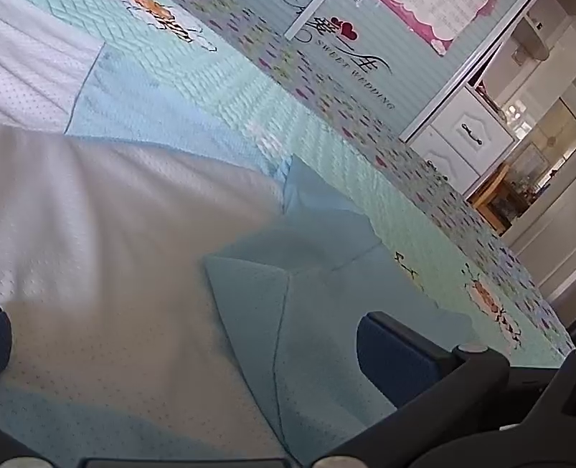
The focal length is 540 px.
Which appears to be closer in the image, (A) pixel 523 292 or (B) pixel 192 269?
(B) pixel 192 269

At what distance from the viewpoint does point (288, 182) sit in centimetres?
38.2

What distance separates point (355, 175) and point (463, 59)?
185.6 cm

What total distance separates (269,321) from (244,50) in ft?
2.237

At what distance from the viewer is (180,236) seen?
23.8 centimetres

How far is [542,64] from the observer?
275.3cm

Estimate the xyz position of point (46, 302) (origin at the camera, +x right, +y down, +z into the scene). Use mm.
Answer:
(-73, 22, 152)

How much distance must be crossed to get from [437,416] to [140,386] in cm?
10.5

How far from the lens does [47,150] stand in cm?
20.6

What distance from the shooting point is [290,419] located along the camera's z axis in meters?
0.195

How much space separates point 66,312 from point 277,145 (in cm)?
35.8

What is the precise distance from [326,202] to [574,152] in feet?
11.018

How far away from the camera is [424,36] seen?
2172mm

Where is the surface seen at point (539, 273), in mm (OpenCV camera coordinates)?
(1374, 231, 2697)

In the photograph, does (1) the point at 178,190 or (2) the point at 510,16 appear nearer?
(1) the point at 178,190

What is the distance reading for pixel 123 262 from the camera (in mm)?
194

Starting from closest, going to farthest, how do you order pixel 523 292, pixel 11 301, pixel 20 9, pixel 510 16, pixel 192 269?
pixel 11 301 < pixel 192 269 < pixel 20 9 < pixel 523 292 < pixel 510 16

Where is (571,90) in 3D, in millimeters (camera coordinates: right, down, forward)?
(1848, -847, 3009)

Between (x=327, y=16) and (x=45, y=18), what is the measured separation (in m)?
2.021

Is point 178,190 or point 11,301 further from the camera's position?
point 178,190

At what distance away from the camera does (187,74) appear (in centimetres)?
45.3

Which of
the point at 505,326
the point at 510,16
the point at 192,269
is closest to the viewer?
the point at 192,269

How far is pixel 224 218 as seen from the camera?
281mm
